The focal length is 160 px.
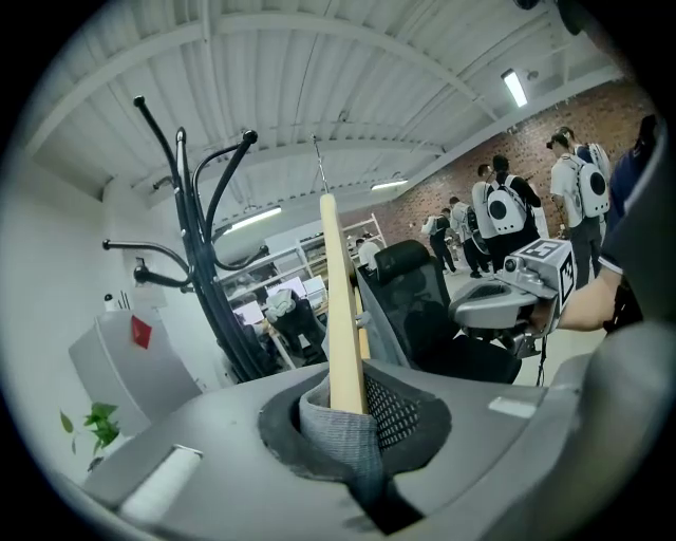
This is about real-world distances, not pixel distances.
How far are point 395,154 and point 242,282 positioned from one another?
164.96 inches

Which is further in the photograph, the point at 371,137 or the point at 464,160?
the point at 464,160

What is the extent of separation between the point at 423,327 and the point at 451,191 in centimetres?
380.6

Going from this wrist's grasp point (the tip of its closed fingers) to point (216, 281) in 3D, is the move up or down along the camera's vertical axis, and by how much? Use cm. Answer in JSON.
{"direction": "up", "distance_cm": 4.0}

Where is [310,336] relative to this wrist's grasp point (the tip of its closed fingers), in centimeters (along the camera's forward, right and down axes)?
(159.8, -36.0, 65.6)

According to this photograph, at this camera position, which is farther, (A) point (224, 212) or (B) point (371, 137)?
(A) point (224, 212)

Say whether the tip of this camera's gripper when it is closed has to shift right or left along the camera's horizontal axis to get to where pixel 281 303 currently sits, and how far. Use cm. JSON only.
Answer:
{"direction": "left", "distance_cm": 57.9}

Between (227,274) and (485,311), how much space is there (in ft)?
11.125

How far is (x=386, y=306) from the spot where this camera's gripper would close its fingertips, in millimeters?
769

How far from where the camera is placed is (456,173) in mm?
2757

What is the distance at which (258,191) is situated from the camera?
2.309 meters

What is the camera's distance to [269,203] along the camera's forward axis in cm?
285.4

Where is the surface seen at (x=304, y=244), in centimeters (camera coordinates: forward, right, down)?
(310.2, -72.8, -58.3)

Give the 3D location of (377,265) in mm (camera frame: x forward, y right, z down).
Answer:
(828, 193, -42)

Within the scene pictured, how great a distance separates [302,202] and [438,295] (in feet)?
10.299

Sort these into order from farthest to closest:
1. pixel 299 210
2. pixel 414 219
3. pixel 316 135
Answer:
pixel 414 219, pixel 299 210, pixel 316 135

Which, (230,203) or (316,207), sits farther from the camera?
(316,207)

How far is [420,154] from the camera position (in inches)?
113.76

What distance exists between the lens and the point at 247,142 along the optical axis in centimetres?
16.6

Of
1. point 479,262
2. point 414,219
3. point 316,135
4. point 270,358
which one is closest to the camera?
point 316,135

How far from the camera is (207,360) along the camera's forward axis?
143.8cm

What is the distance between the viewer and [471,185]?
2.588 m

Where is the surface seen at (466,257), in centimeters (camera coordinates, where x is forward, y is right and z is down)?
(252.2, 233.6, -30.9)

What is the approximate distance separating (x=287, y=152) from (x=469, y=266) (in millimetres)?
3746

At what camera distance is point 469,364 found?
62.8cm

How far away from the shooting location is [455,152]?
2520 mm

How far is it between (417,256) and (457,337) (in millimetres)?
598
